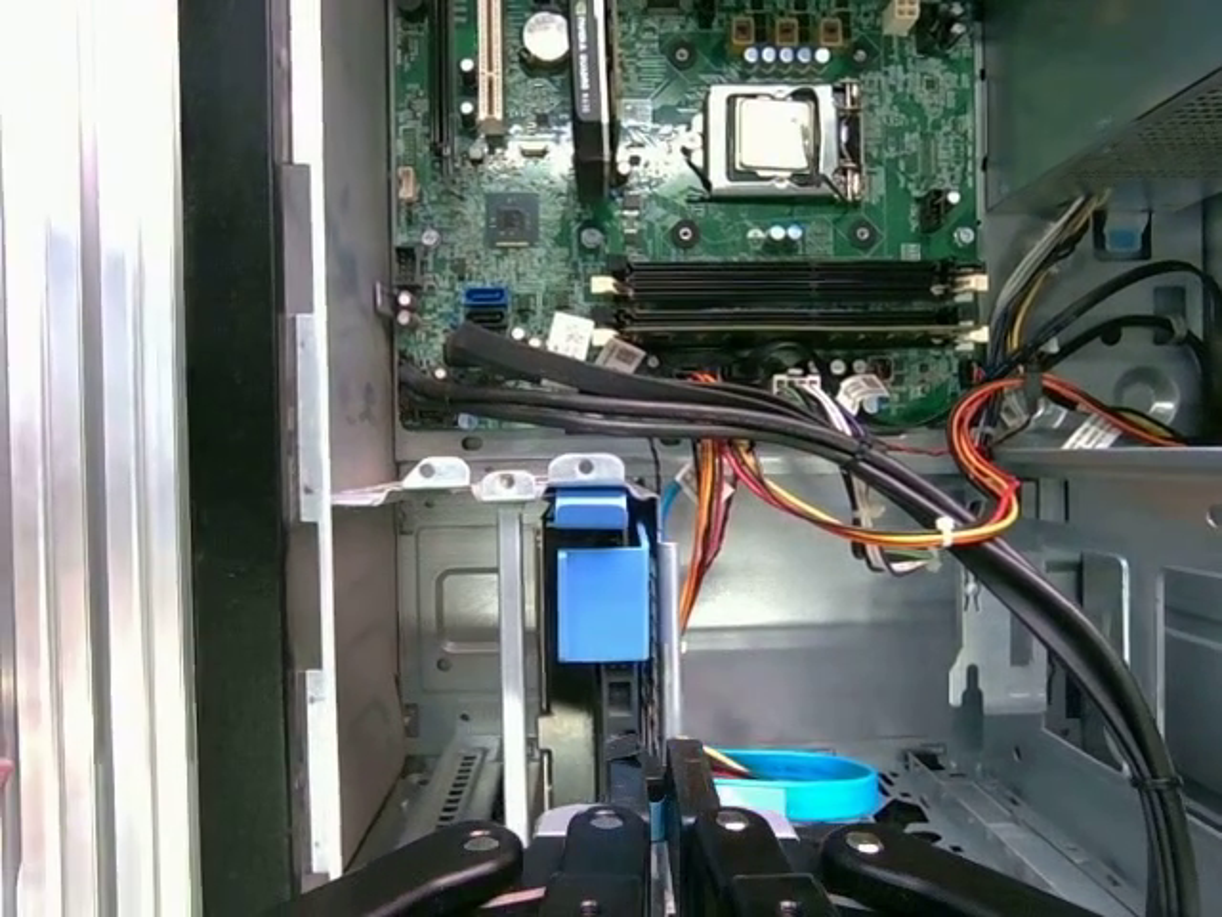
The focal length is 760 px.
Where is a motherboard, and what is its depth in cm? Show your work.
Location: (646, 186)
Endpoints: (396, 213), (976, 213)
Apparent size = 976 − 396 = 580 px
Actual size ≈ 24.3 cm
Distance from the camera = focal length × actual size / apparent size = 760 × 24.3 / 580 = 31.8 cm
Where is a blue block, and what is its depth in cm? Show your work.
Location: (600, 581)
Endpoints: (604, 549), (604, 661)
Apparent size = 661 − 549 = 112 px
Actual size ≈ 2.6 cm
Distance from the camera = focal length × actual size / apparent size = 760 × 2.6 / 112 = 17.6 cm
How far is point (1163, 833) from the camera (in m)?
0.20
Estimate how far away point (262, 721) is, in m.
0.15
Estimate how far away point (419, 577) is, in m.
0.32
